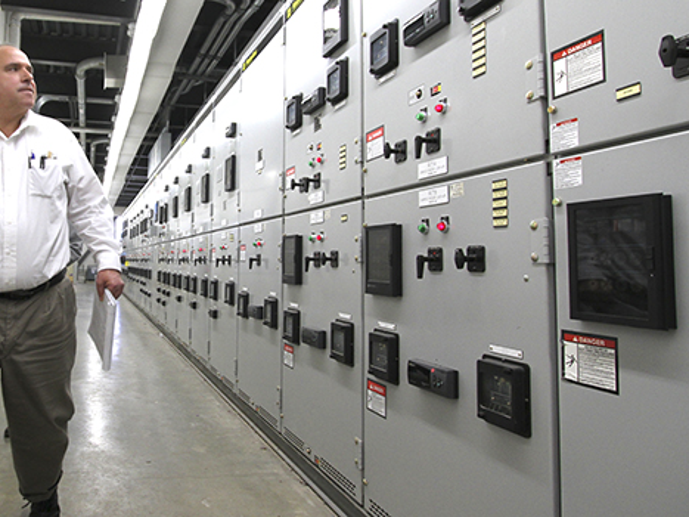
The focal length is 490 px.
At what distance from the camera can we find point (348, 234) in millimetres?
2146

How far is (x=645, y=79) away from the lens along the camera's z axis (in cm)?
111

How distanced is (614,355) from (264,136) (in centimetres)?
255

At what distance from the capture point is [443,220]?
5.28 feet

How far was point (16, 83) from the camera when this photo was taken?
158 cm

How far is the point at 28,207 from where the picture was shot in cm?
156

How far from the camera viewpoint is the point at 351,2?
2.20 meters

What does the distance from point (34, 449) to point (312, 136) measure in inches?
71.4

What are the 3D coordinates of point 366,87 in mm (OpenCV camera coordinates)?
(88, -709, 2056)

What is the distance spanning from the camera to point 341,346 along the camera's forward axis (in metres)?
2.13

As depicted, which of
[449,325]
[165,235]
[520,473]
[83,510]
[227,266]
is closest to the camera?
[520,473]

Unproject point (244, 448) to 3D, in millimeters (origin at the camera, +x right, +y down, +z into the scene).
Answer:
(-583, 1096, 2799)

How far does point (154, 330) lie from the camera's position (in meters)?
7.82

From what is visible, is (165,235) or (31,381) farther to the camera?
(165,235)

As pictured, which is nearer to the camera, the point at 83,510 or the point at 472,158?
the point at 472,158

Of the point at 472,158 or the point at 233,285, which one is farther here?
the point at 233,285

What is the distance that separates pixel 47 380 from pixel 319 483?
1301 millimetres

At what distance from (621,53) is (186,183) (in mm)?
5181

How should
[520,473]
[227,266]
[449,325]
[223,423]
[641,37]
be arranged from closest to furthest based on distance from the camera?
1. [641,37]
2. [520,473]
3. [449,325]
4. [223,423]
5. [227,266]

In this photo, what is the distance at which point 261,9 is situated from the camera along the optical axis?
5.66 metres

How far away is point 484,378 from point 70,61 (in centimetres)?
699

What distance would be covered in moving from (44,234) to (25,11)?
13.7ft

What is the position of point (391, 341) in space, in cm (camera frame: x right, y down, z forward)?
(17, 31, 183)
